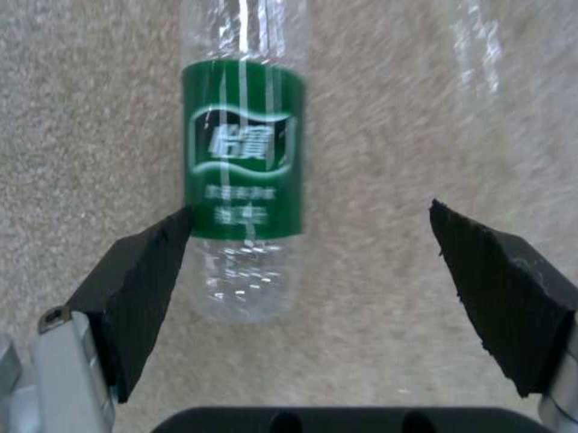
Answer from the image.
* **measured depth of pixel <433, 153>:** 19 cm
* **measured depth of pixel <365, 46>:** 18 cm
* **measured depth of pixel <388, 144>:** 18 cm
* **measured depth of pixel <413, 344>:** 20 cm
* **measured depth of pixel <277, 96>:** 13 cm
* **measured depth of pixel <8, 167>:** 14 cm
